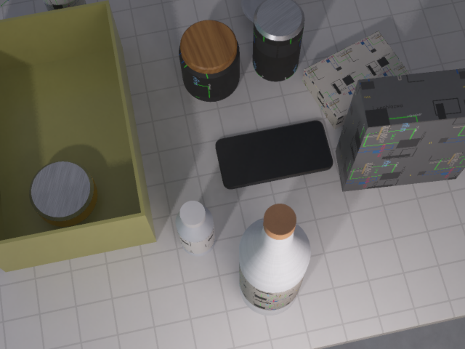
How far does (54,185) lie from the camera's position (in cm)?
96.3

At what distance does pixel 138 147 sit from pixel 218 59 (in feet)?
0.518

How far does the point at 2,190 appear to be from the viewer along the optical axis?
0.998 metres

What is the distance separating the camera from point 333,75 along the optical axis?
1.014m

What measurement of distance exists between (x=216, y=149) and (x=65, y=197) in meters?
0.212

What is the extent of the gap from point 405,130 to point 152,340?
407mm

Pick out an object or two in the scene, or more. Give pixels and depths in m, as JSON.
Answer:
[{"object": "phone", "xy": [273, 154], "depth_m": 1.006}]

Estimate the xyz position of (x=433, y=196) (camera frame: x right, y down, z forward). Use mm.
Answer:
(270, 30, 991)

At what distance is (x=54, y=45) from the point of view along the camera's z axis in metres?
1.028

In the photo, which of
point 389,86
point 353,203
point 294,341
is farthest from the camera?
point 353,203

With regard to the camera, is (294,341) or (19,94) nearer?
(294,341)

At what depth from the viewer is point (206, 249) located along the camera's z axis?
3.110ft

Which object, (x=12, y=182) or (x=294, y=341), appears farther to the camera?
(x=12, y=182)

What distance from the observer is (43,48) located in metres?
1.030

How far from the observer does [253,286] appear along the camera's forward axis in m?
0.804

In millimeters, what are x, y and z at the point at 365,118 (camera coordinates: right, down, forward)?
(144, -61, 801)

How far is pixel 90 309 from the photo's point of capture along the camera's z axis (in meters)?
0.944

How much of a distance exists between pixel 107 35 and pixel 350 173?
39.2cm
